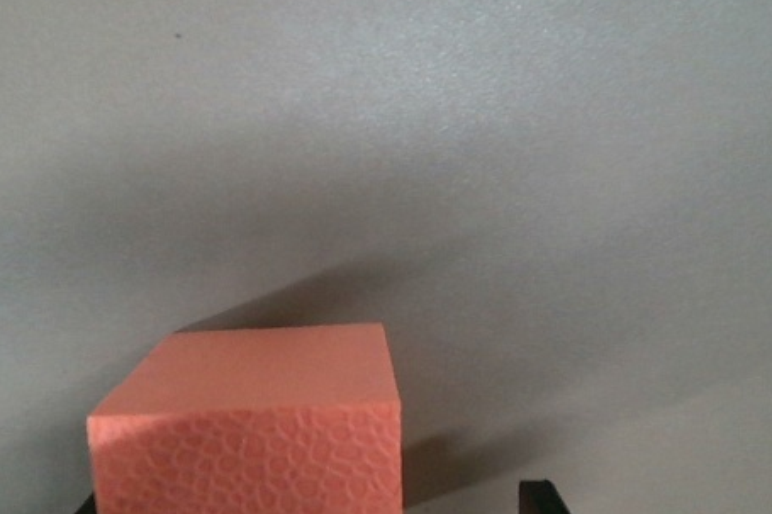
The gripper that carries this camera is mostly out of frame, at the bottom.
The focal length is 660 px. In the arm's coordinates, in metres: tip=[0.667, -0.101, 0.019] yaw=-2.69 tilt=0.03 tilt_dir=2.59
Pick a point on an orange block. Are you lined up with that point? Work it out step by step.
Orange block: at (257, 497)
Where the gripper would land: (326, 491)
Gap right in the image ~ -0.011 m
Gap up in the image ~ 0.019 m
Image right, in the arm's axes = (cos(yaw), sin(yaw)) = (cos(-2.69), sin(-2.69)) = (-0.900, -0.436)
Image up, in the arm's axes = (-sin(yaw), cos(yaw)) = (0.436, -0.900)
Move = gap right * image right + gap up * image up = -0.011 * (-0.900, -0.436) + 0.019 * (0.436, -0.900) = (0.018, -0.012) m
Goal = tip + move = (0.667, -0.101) + (0.018, -0.012) = (0.685, -0.113) m
Length of the move = sqrt(0.018**2 + (-0.012)**2) = 0.022 m
Lined up (within 0.02 m)? 0.022 >= 0.02, so no
